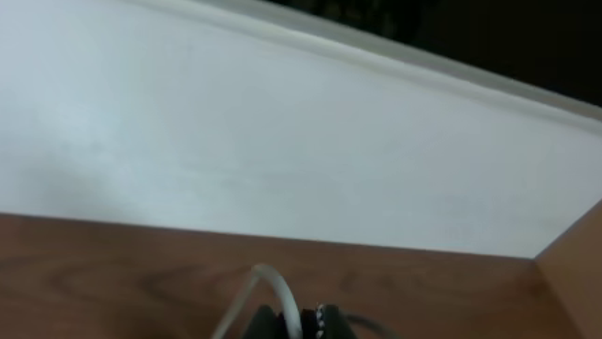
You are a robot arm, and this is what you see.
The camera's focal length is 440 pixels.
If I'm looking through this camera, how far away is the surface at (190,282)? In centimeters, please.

About 65.6 cm.

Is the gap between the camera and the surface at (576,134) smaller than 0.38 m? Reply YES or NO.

NO.

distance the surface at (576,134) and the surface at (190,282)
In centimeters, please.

About 68.8 cm.

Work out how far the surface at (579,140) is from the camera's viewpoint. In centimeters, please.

About 77.8 cm.

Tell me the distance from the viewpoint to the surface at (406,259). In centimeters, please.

About 88.9 cm.

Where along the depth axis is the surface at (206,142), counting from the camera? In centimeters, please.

About 60.3 cm.

